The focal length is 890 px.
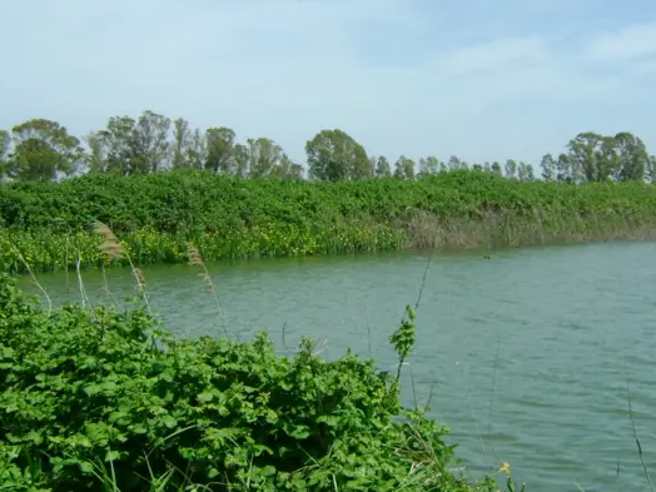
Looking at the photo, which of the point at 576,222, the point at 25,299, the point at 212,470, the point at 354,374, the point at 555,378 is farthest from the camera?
the point at 576,222

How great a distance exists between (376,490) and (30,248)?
646 inches

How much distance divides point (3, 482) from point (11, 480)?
3 centimetres

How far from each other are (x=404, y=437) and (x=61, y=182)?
20380 mm

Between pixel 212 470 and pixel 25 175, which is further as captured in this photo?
pixel 25 175

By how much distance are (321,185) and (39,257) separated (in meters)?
10.2

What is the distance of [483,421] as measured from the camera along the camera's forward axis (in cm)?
707

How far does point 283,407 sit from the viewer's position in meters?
3.76

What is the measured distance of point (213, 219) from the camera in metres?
22.7

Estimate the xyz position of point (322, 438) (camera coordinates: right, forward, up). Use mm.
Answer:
(-22, 3738, -800)

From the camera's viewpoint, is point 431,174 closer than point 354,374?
No

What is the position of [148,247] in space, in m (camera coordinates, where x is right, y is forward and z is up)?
(-4.08, 20.50, -0.02)

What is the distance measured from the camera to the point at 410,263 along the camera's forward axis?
2016 centimetres

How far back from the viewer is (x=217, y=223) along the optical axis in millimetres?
22717

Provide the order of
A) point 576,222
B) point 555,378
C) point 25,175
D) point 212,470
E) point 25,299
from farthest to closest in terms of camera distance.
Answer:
point 25,175 → point 576,222 → point 555,378 → point 25,299 → point 212,470

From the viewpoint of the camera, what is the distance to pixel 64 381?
163 inches

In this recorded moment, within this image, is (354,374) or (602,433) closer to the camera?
(354,374)

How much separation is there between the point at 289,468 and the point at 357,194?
22.6 meters

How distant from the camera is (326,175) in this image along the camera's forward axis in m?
41.6

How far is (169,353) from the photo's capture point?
4262mm

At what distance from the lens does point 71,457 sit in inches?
139

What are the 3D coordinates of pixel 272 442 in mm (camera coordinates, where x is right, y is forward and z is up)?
(-231, 3761, -819)

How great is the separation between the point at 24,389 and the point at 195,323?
6667 millimetres
